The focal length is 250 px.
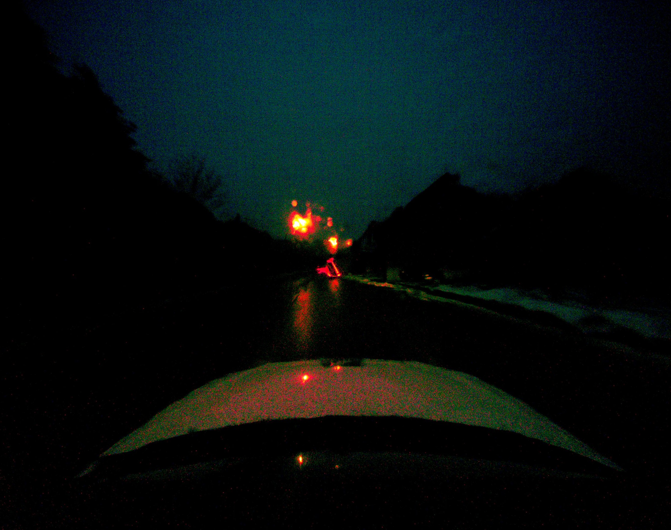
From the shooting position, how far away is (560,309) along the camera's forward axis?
23.4 ft

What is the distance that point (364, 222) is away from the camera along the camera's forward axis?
3620 cm

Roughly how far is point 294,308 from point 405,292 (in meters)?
7.29

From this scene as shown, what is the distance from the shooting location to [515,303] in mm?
8508

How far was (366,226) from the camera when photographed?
3556 centimetres

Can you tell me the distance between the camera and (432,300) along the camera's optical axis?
35.1 ft

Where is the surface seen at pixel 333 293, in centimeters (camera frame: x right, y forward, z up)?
(-39, 1375, -162)

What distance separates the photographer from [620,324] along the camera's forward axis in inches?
220

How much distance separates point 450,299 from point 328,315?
18.6 feet

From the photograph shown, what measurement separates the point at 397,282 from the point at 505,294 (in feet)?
33.9

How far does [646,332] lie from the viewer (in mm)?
4985

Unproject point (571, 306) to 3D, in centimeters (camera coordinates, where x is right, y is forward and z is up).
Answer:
(684, 741, -126)

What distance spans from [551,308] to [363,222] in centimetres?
2986

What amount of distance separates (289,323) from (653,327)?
8.04 metres

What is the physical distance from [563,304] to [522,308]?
1162 mm

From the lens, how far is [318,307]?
30.5 feet

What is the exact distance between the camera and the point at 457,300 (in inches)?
391

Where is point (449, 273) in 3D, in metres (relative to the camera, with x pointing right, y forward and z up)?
(7.42, 17.07, -0.67)
